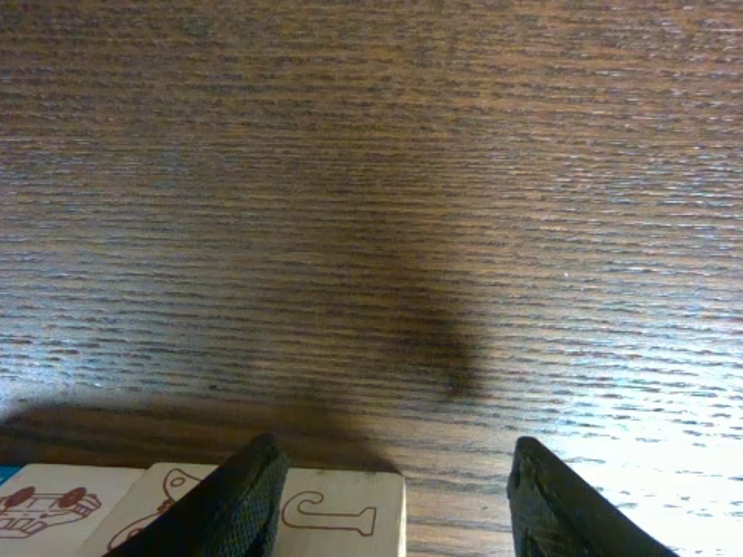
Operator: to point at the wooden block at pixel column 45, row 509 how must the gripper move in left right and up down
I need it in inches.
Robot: Left: 2.9in; down: 0.7in
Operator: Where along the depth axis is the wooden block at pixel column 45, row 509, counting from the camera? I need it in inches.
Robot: 4.2in
